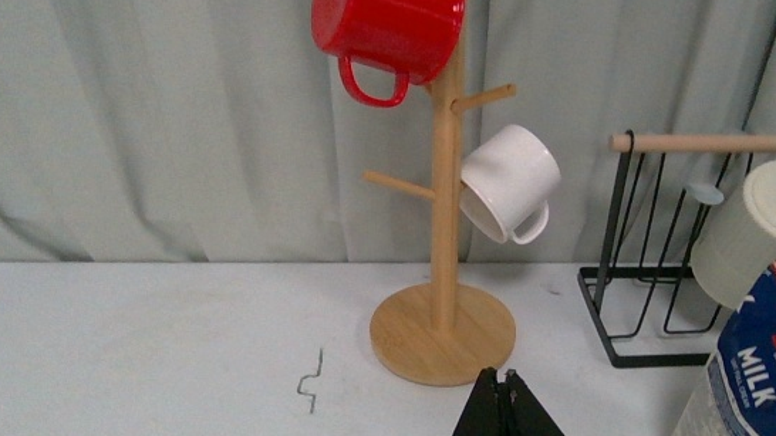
(1) If the picture were rotated 90 degrees to the left, would the red mug near (387, 12) sit below or above the white mug near (510, 175)?
Solution: below
(2) Gust hitting the white mug near (510, 175) on its centre-facing side: would it move left or right in the photo?
Solution: right
